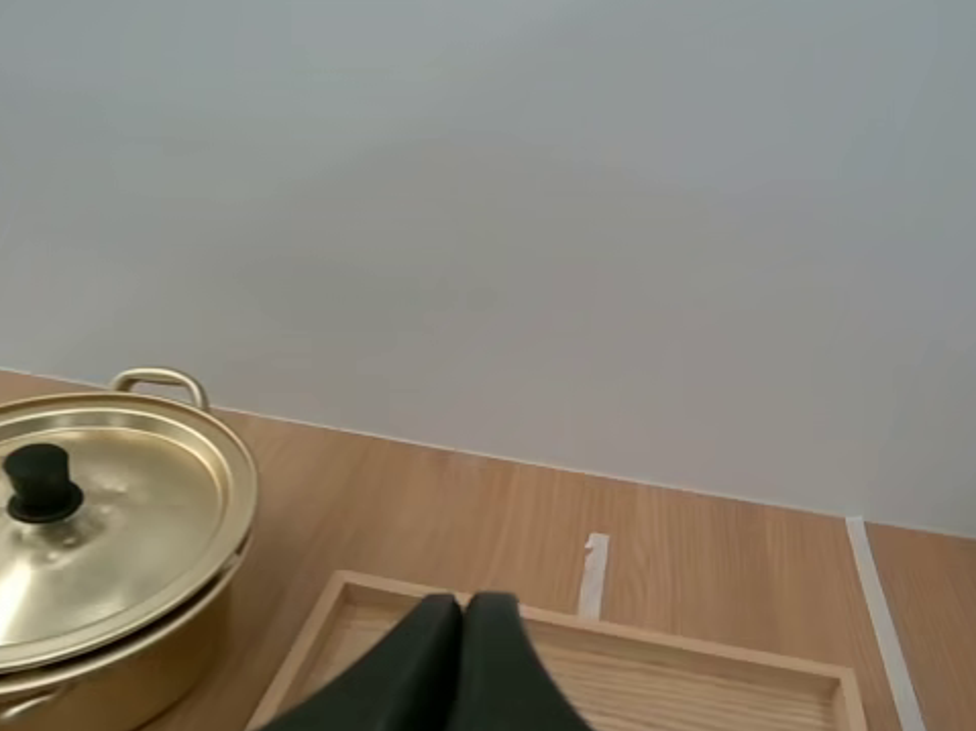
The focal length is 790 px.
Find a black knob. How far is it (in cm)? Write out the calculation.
Pixel: (47, 497)
Edges: (38, 445), (48, 522)
Span in pixels = sqrt((48 - 38)^2 + (522 - 445)^2) = 78 px
Physical span ≈ 3.2 cm
Distance = focal length * physical span / span in pixels = 790 * 3.2 / 78 = 32.4 cm
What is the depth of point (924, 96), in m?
0.39
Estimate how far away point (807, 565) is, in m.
0.48
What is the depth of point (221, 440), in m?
0.39
